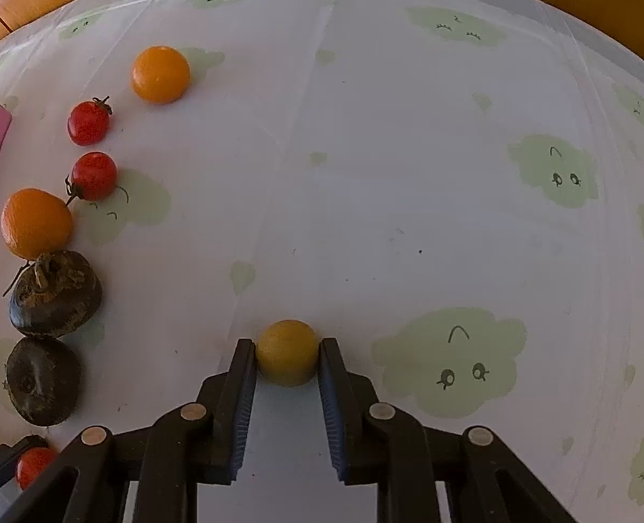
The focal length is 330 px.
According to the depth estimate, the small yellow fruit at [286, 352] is 10.7 cm from the camera.
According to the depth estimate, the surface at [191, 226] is 13.8 cm from the camera.
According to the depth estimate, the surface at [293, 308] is 12.7 cm from the camera.
